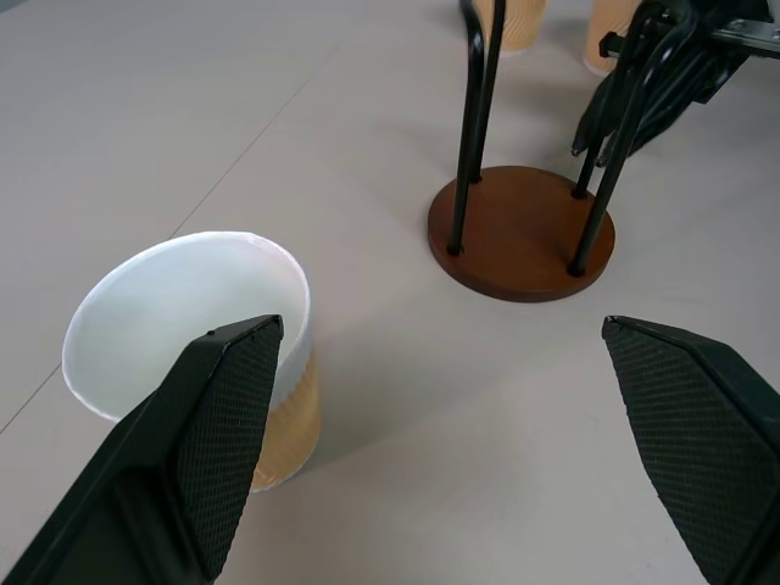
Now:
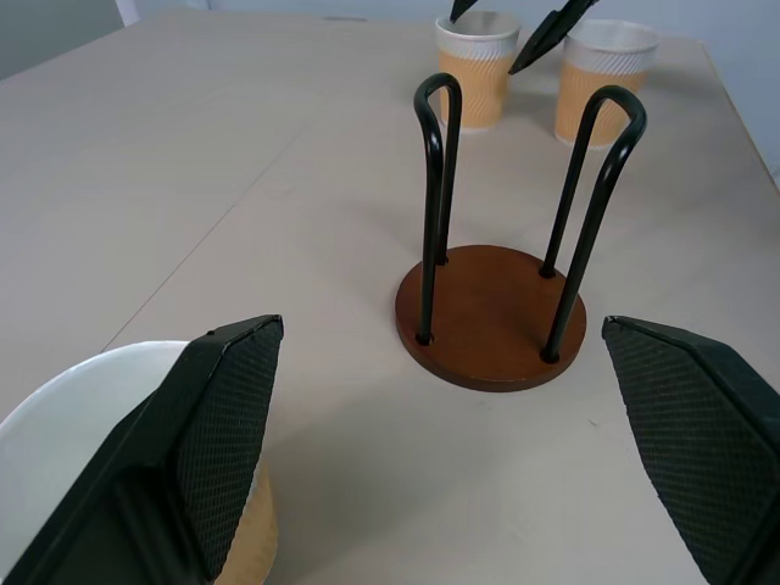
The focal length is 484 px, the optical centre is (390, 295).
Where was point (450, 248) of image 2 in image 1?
[484, 167]
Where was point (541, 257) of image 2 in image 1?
[574, 179]
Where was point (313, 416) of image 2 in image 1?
[349, 319]
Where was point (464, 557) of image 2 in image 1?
[489, 442]
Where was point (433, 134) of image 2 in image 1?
[477, 33]
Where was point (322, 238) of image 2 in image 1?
[355, 157]
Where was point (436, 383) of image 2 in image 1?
[466, 293]
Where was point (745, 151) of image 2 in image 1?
out of view
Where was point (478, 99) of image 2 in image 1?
[514, 19]
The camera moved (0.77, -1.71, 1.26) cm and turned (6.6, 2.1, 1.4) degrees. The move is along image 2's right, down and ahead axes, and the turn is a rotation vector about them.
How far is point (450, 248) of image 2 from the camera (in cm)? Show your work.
Same point in image 1: (484, 167)
Lens distortion: small
Corrected for the turn = (484, 167) rotated by (-6.6, -2.1, -1.4) degrees = (461, 224)
Shift in y = 224 - 248 = -24 px
Pixels from centre = 224 - 295 = -71 px
Depth = (focal length · move down - pixels from centre · move ahead) / shift = (484 · (-1.71) - (-71) · 1.26) / (-24) = (-827.64 - (-89.46)) / (-24) = -738.18 / (-24) = 30.8 cm
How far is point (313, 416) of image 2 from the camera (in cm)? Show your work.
Same point in image 1: (349, 319)
Lens distortion: small
Corrected for the turn = (349, 319) rotated by (-6.6, -2.1, -1.4) degrees = (332, 377)
Shift in y = 377 - 416 = -39 px
Pixels from centre = 377 - 295 = 82 px
Depth = (focal length · move down - pixels from centre · move ahead) / shift = (484 · (-1.71) - 82 · 1.26) / (-39) = (-827.64 - 103.32) / (-39) = -930.96 / (-39) = 23.9 cm
